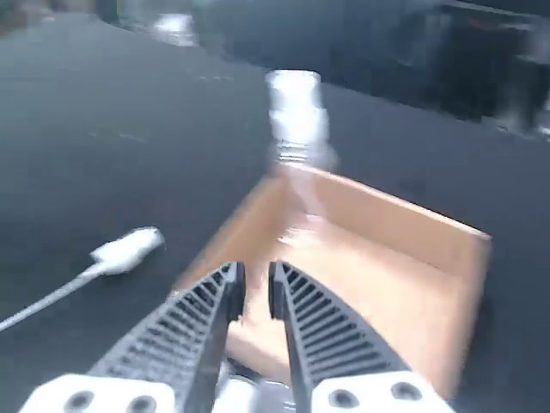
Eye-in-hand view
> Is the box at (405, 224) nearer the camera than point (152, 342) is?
No
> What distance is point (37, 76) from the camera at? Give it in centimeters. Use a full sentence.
Point (37, 76) sits 49.0 centimeters from the camera.
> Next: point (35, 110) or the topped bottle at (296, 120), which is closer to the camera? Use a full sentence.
Out of point (35, 110) and the topped bottle at (296, 120), closest to the camera is the topped bottle at (296, 120).
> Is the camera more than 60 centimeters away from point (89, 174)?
No
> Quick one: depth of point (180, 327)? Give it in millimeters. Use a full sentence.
The camera sees point (180, 327) at a depth of 98 millimeters.
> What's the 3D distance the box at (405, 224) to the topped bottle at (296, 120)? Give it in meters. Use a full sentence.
The distance separating the box at (405, 224) and the topped bottle at (296, 120) is roughly 0.112 meters.
